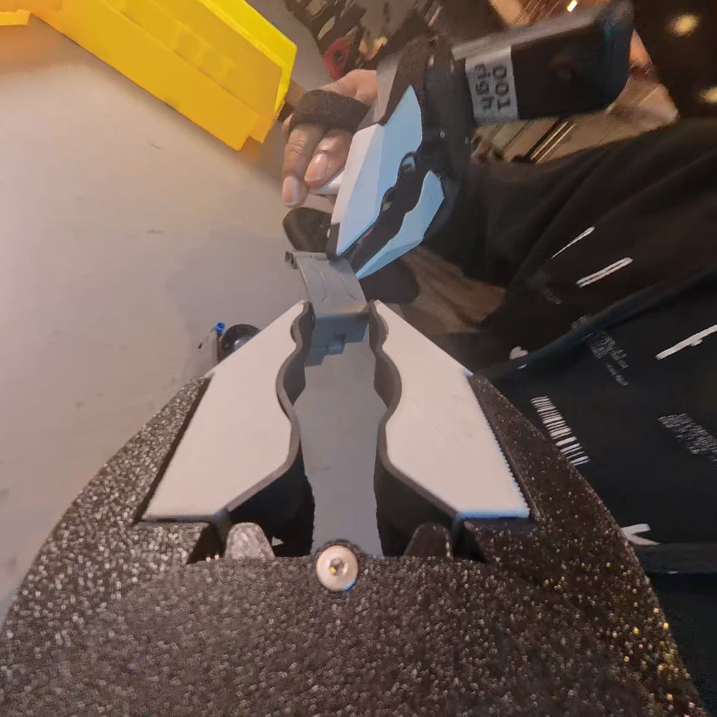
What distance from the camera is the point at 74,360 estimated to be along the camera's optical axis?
6.34 inches

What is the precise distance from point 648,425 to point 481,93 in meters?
0.219

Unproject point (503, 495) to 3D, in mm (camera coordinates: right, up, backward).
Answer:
(27, -25, -68)

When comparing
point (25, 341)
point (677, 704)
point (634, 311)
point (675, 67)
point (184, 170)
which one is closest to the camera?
point (677, 704)

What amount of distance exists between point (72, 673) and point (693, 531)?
0.792 feet

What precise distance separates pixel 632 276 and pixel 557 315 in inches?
2.09

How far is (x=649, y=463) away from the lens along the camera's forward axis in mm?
200

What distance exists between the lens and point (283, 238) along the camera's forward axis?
348mm

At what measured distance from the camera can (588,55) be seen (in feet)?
0.556

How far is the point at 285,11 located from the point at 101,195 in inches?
72.30

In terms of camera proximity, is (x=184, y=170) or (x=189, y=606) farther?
(x=184, y=170)

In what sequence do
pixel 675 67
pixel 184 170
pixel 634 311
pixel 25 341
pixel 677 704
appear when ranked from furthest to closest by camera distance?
1. pixel 675 67
2. pixel 184 170
3. pixel 634 311
4. pixel 25 341
5. pixel 677 704

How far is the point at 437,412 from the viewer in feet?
0.283

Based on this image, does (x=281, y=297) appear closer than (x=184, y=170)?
Yes

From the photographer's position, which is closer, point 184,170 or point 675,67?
point 184,170

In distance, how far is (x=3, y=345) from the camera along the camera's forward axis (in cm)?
14.6

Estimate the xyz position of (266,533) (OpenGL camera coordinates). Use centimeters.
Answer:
(-1.9, -3.5, -7.4)

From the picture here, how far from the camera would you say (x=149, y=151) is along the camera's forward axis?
0.292 metres

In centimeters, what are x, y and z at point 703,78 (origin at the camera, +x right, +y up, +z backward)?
(338.2, 277.1, -349.5)

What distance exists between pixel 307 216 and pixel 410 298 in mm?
156

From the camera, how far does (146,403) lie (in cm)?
17.1

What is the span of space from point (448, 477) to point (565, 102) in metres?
0.221

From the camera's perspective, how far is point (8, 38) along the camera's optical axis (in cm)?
26.5
